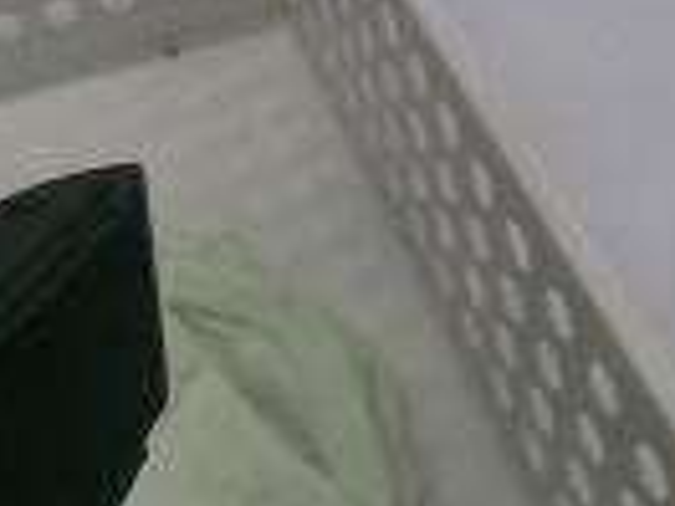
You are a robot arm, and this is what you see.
So how far away from us is pixel column 263, row 304 in this picture?
(A) 52.5cm
(B) 11.5cm
(C) 24.6cm
(D) 112.2cm
=> C
Compute the depth of pixel column 478, row 278 in camera coordinates.
(A) 37.9cm
(B) 21.7cm
=> B
What distance is pixel column 483, row 304 from the camera at?
(A) 22.0cm
(B) 44.9cm
(C) 91.5cm
=> A
